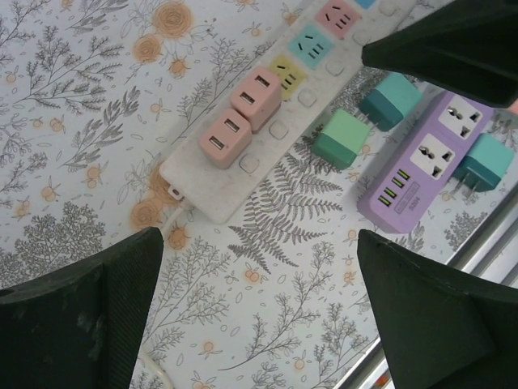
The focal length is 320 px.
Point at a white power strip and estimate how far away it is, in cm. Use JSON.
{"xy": [244, 173], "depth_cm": 28.9}
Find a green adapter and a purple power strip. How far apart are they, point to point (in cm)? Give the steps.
Green adapter: pixel (340, 138), depth ~ 30.0 cm
Purple power strip: pixel (421, 170), depth ~ 29.7 cm
Gap in the image plane ~ 8.2 cm
Depth gap = 30.0 - 29.7 = 0.3 cm
Total distance = sqrt(gap in the image plane**2 + depth gap**2) = sqrt(8.2**2 + 0.3**2) = 8.2 cm
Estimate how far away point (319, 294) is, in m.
0.312
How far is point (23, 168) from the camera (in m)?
0.312
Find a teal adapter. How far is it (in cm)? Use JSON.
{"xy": [390, 99], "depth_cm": 30.6}
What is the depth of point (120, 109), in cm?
32.2
